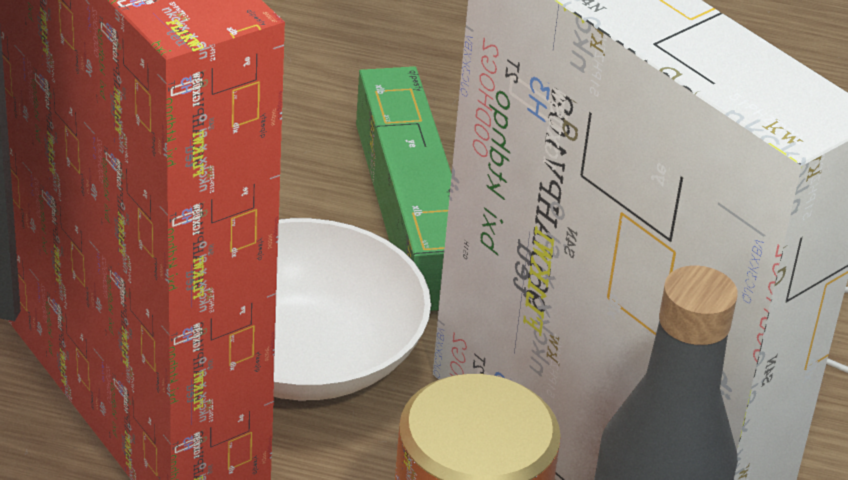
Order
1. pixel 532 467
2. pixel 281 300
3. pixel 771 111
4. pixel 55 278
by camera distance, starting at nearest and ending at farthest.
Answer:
pixel 771 111
pixel 532 467
pixel 55 278
pixel 281 300

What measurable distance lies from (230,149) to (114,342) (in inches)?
6.15

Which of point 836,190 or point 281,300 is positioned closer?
point 836,190

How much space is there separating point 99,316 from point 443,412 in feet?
0.605

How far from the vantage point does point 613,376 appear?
3.380 feet

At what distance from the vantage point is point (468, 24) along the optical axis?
1.012 meters

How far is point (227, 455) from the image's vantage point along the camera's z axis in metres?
1.049

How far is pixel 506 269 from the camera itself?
3.497 ft

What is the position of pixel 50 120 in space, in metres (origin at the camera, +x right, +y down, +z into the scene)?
(-0.177, -0.057, 1.013)

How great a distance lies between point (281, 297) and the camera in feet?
3.905

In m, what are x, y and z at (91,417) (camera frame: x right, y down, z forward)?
(-0.172, 0.092, 1.104)

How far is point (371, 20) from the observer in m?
1.420

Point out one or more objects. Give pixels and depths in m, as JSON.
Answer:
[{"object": "box", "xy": [406, 167], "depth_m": 1.229}]

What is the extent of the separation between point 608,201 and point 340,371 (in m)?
0.232

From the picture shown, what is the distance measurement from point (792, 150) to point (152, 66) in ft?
0.878

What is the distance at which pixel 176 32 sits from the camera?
891 mm

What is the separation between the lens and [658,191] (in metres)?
0.950

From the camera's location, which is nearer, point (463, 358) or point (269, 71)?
point (269, 71)
